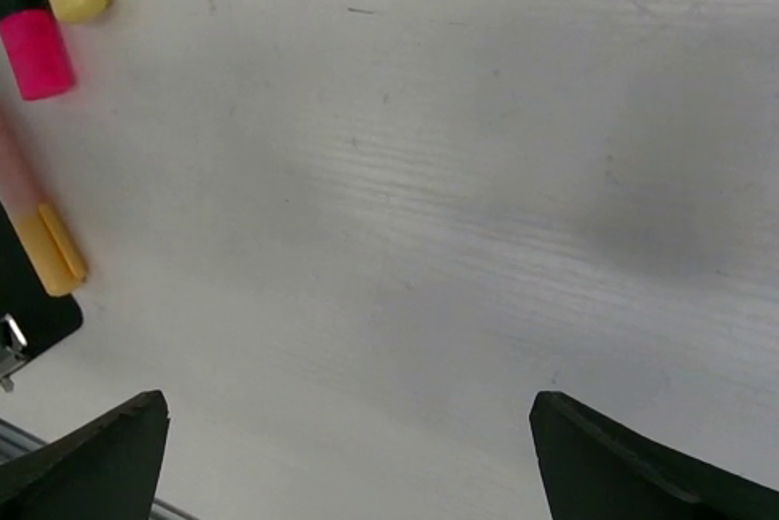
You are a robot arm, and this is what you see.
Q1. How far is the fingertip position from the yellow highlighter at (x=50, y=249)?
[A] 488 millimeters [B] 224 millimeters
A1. [B]

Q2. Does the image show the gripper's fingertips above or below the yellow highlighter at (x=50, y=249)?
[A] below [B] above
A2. [A]

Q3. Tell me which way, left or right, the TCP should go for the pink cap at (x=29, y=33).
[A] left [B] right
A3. [A]

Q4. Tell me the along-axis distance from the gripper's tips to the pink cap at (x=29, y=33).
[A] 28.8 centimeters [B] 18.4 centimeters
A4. [B]

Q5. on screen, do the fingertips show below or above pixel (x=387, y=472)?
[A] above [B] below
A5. [A]

